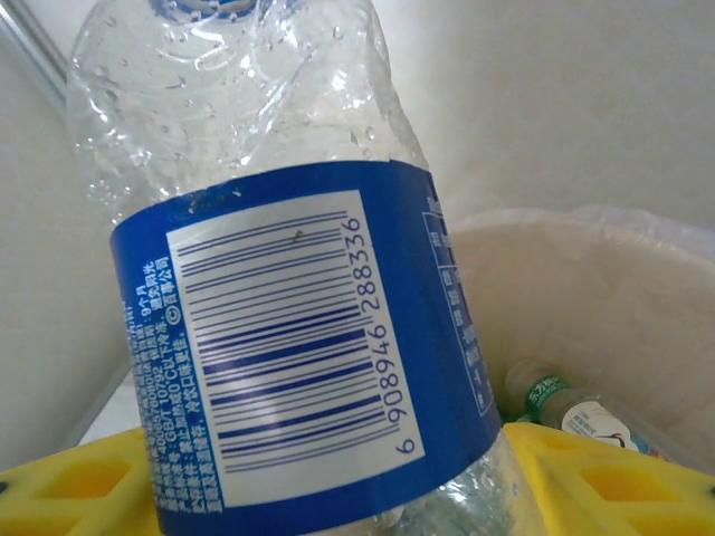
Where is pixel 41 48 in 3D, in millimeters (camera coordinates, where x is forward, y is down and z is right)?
(588, -301, -425)

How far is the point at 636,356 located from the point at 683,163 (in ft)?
0.802

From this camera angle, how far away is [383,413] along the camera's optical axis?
0.058m

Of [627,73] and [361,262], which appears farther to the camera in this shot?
[627,73]

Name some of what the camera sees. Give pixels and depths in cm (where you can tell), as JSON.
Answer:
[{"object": "clear blue-labelled bottle", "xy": [302, 335]}, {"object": "cream bin", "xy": [581, 240], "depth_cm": 27.9}]

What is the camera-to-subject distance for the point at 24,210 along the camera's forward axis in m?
0.607

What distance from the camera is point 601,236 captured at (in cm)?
27.2

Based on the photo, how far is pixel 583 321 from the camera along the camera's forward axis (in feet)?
1.082

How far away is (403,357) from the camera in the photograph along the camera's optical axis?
61 millimetres

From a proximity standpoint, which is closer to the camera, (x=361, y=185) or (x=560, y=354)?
(x=361, y=185)

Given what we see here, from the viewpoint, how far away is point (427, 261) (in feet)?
0.225

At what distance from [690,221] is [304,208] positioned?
1.860 ft

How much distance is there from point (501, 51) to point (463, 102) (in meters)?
0.062

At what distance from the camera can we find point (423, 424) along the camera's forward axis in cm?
6.0

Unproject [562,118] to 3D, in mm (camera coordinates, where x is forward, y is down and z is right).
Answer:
(441, -155, 208)

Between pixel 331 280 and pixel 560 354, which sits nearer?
pixel 331 280

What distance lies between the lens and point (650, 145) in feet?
1.422

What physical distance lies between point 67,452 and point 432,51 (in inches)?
17.87
